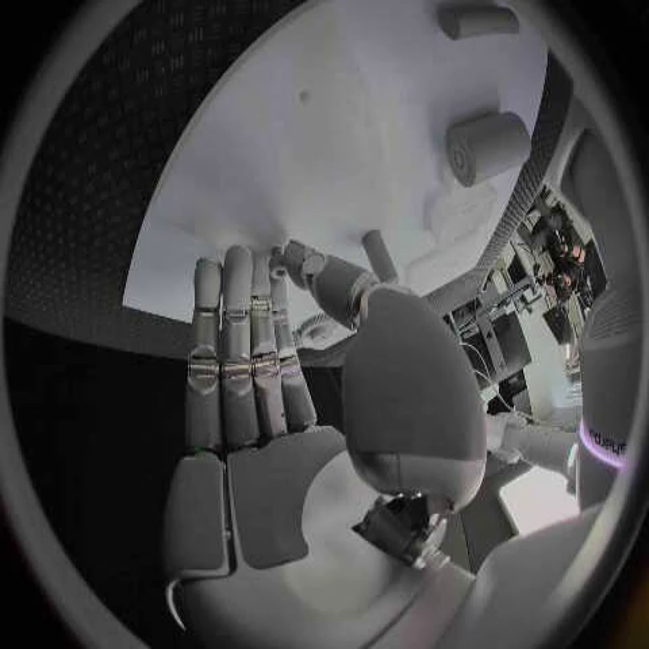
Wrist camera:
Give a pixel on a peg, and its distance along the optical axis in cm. x=383, y=254, 12 cm
